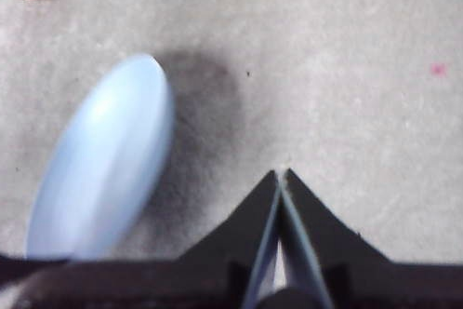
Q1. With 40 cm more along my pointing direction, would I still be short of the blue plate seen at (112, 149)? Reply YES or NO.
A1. NO

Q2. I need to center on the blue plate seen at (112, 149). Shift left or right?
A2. Left, as far as I can tell.

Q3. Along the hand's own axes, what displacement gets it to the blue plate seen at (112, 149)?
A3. The gripper should go 14.8 cm to the left, 10.1 cm down and 21.2 cm forward.

